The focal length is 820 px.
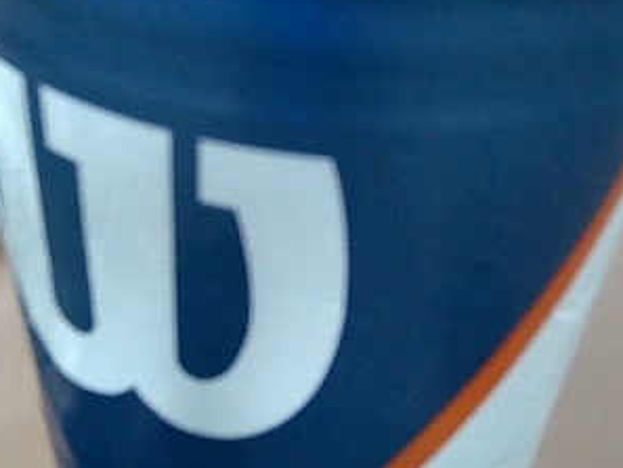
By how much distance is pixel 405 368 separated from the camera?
0.083 meters

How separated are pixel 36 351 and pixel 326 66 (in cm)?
5.1

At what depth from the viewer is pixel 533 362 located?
9.1 cm

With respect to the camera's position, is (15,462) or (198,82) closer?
(198,82)

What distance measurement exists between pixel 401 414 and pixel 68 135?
4.4cm

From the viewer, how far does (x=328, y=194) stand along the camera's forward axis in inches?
2.84

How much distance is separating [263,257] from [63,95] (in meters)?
0.023

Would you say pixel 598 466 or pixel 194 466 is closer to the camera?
pixel 194 466

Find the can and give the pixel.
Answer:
[321, 213]

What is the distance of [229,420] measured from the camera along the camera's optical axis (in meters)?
0.084

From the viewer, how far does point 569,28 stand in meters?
0.068

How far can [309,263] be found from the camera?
76mm

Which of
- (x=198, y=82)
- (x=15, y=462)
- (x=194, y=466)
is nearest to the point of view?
(x=198, y=82)

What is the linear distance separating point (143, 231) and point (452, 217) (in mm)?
28

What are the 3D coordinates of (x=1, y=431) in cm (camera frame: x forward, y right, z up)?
(40.5, -15.1, -9.6)

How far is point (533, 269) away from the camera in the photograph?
82 millimetres

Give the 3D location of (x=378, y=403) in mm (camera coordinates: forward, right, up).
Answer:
(85, 7, -18)

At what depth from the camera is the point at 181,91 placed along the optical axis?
6.7 centimetres
